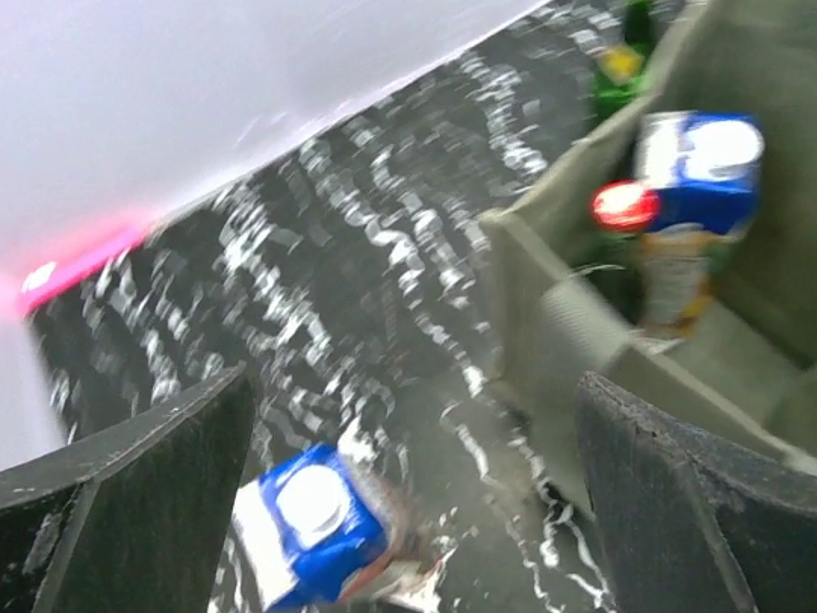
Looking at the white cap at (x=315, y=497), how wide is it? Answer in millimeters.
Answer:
34 mm
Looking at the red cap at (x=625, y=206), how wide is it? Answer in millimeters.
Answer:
30 mm
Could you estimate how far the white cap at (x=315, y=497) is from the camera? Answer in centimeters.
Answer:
29.7 cm
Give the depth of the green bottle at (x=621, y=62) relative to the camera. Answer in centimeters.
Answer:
53.6 cm
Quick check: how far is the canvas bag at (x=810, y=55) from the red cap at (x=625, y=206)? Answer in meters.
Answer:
0.153 m
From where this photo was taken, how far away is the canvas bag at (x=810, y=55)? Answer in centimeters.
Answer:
32.2 cm
